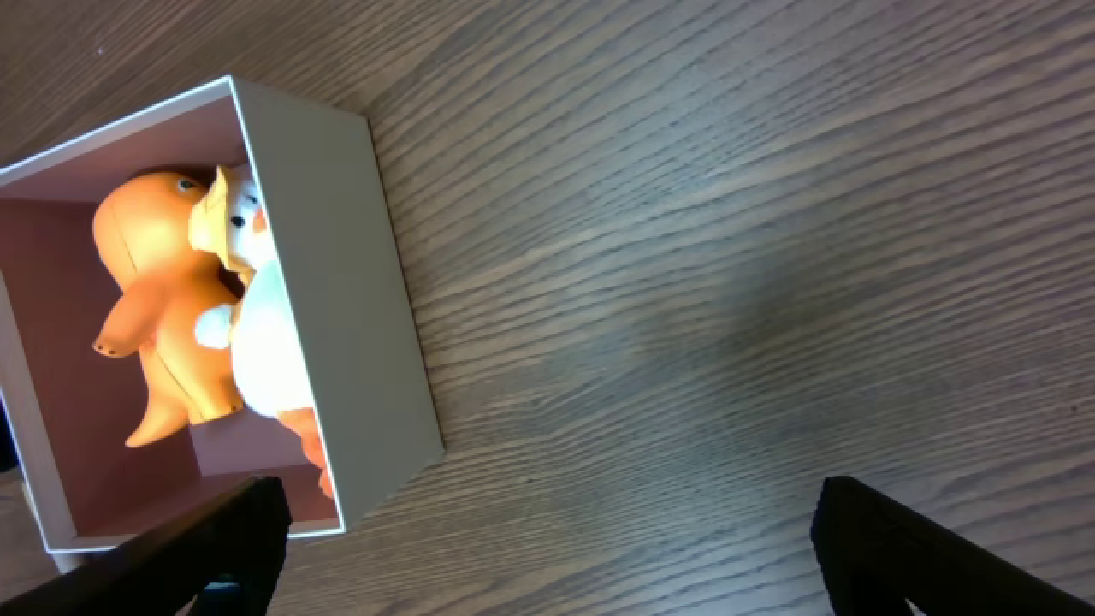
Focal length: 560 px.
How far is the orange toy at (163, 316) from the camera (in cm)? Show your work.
True span ~ 13.0 cm
Opposite edges: (126, 181), (192, 423)
Span in pixels = sqrt((192 - 126)**2 + (423 - 181)**2) = 251 px
Distance = focal length * true span / span in pixels = 560 * 13.0 / 251 = 29.0 cm
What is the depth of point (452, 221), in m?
0.295
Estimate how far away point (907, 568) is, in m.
0.070
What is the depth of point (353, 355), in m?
0.259
